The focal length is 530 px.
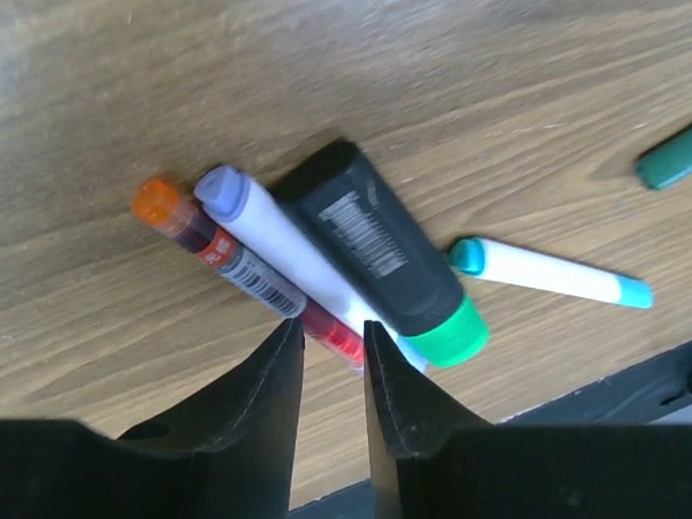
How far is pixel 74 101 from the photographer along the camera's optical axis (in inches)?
3.97

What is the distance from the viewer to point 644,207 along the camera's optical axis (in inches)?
7.69

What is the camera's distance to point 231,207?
0.119 metres

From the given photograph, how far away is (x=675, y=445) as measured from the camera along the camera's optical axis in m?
0.033

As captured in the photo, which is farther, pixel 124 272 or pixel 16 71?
pixel 124 272

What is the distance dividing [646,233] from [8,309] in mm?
221

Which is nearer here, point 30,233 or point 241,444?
point 241,444

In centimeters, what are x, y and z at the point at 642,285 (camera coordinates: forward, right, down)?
(23.1, 13.3, 1.2)

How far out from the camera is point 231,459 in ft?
0.213

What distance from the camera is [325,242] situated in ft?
0.443

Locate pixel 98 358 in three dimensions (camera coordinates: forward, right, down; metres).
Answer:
(0.154, -0.072, 0.029)

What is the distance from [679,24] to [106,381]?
0.631 feet

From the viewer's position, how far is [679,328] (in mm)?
301

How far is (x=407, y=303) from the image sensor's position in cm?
15.9

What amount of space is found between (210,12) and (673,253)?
220 mm

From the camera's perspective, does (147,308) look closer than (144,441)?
No

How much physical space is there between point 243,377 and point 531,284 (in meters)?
0.128

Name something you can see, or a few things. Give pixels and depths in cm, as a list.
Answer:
- green cap [450,335]: 17.7 cm
- orange-capped marker [233,262]: 13.2 cm
